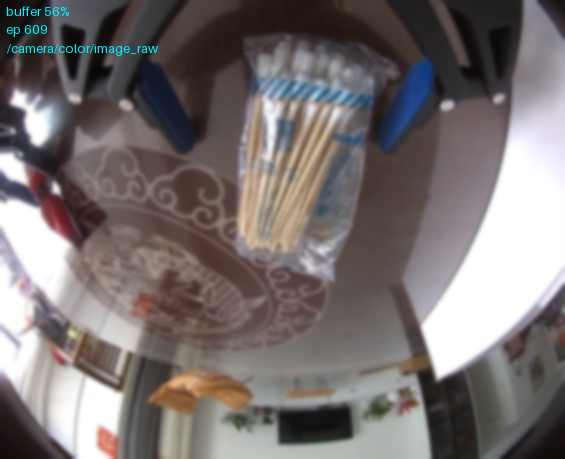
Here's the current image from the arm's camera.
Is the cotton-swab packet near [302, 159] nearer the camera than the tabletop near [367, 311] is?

Yes.

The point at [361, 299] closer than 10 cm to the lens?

No.

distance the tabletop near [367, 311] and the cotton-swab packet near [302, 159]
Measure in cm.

20.1 cm.

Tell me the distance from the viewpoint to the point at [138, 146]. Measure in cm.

11.2 cm.

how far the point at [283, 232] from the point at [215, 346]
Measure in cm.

28.0 cm.

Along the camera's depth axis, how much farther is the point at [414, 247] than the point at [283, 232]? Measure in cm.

3.4 cm.

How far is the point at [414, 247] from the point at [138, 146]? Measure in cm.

22.4 cm.

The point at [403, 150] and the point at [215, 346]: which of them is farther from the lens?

The point at [215, 346].

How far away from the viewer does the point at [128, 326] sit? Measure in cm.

28.5 cm.

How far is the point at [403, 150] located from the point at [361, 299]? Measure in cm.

15.6 cm.

